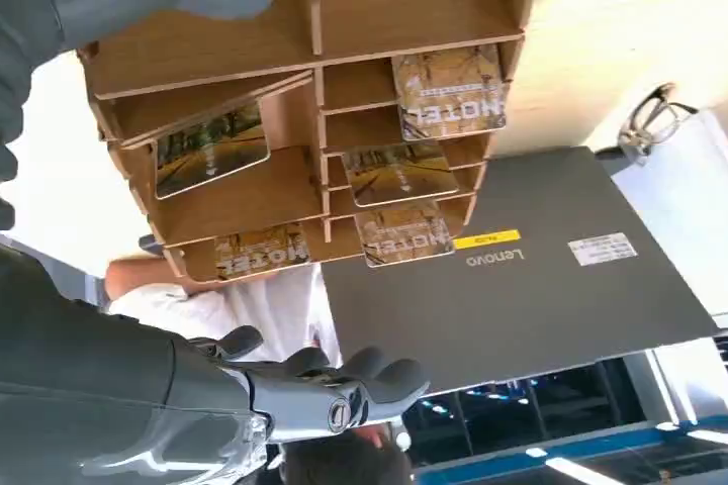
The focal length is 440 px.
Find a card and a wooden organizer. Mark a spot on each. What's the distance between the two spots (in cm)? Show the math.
Card: pixel (217, 147), depth ≈ 20.0 cm
Wooden organizer: pixel (297, 58), depth ≈ 19.4 cm
Difference across the image ≈ 5.3 cm
Depth difference = 20.0 - 19.4 = 0.6 cm
Straight-line distance = sqrt(difference across the image^2 + depth difference^2) = sqrt(5.3^2 + 0.6^2) = 5.3 cm
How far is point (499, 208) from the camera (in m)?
0.475
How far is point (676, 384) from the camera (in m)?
4.443
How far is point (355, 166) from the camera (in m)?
0.233
